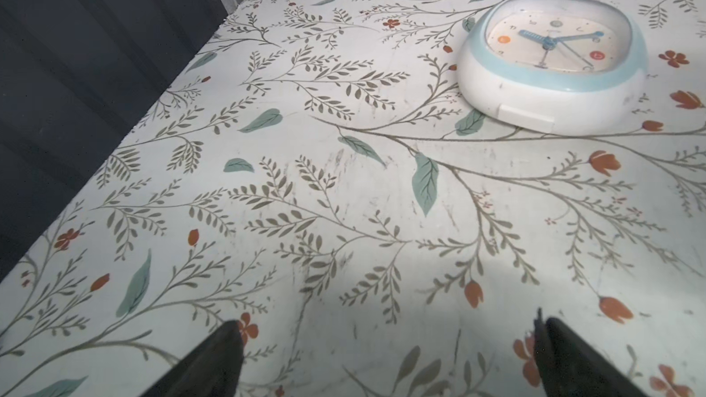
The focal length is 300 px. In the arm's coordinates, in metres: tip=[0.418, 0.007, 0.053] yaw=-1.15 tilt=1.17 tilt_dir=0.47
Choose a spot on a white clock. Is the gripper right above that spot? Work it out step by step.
White clock: pixel (551, 58)
Spot straight below the gripper: (400, 362)
Gap right in the image ≈ 0.098 m
Gap up in the image ≈ 0.137 m
Image right, in the arm's axes = (cos(yaw), sin(yaw)) = (cos(-1.15), sin(-1.15)) = (0.408, -0.913)
Image up, in the arm's axes = (-sin(yaw), cos(yaw)) = (0.913, 0.408)
Move = gap right × image right + gap up × image up = 0.098 × (0.408, -0.913) + 0.137 × (0.913, 0.408) = (0.165, -0.034) m
Target = tip + move = (0.418, 0.007) + (0.165, -0.034) = (0.583, -0.027) m
Distance to move = √(0.165² + (-0.034)²) = 0.168 m
Lined up (within 0.02 m)? 0.168 ≥ 0.02, so no
